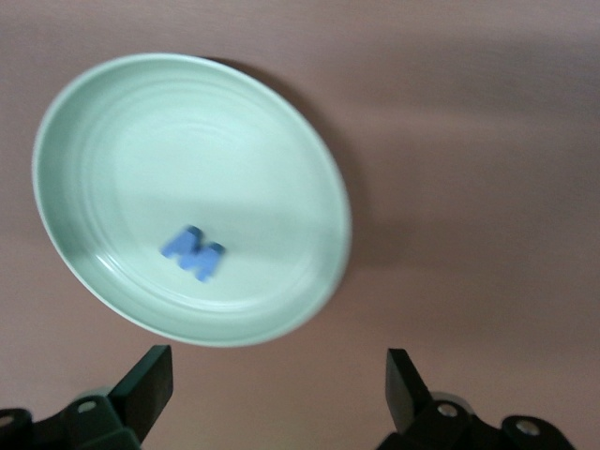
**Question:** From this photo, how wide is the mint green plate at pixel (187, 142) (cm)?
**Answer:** 19.7cm

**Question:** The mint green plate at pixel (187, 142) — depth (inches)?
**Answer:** 8.9in

